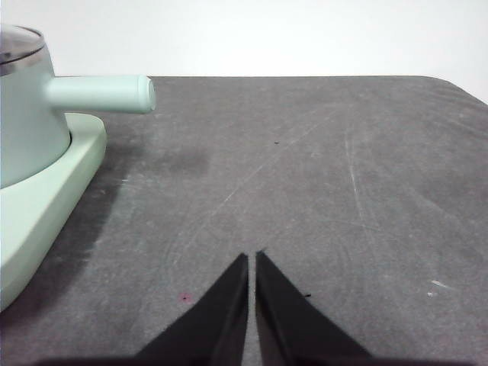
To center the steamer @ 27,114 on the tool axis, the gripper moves 17.0 centimeters left and 2.5 centimeters up.
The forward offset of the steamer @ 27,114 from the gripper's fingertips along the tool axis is 15.9 centimeters.
